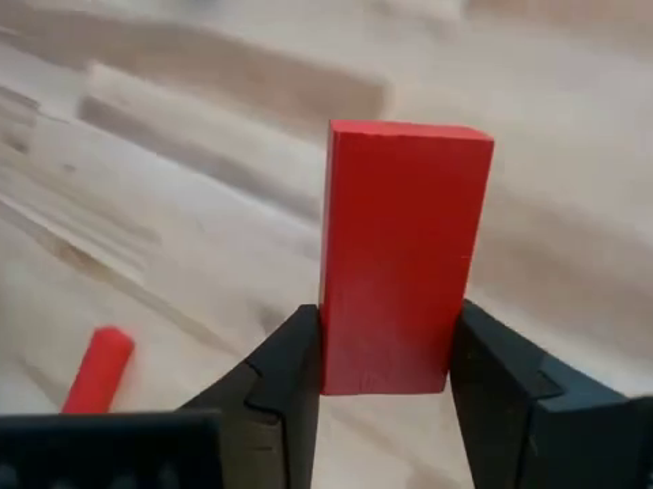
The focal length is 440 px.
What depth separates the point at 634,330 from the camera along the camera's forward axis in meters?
0.194

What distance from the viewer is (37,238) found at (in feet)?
1.149

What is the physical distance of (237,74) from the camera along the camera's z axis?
0.281 metres

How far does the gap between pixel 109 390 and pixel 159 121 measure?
18.8cm

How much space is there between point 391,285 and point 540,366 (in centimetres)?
3.3

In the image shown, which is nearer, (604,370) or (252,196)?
(604,370)

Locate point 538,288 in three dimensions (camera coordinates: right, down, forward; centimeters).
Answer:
(10.3, 2.1, 21.0)

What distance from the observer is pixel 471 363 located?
75 mm

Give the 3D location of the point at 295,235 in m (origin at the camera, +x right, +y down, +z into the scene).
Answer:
(-0.018, -0.005, 0.261)

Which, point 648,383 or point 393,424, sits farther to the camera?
point 393,424

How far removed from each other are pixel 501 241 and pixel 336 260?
0.152 meters

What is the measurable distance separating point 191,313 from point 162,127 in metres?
0.128

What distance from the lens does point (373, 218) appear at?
0.289 feet

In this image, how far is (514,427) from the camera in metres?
0.063

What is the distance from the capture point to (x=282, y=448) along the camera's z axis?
60 millimetres

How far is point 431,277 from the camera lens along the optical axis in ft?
0.301

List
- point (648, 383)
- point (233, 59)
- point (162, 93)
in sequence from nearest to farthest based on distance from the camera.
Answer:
point (648, 383) → point (233, 59) → point (162, 93)
